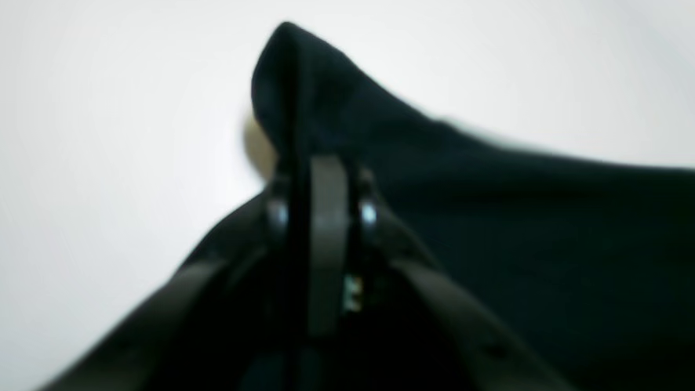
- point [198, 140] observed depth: 147 mm
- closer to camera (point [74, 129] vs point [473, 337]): point [473, 337]
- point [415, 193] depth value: 147 mm
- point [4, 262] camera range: 126 mm
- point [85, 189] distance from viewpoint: 136 mm
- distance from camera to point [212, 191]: 144 mm
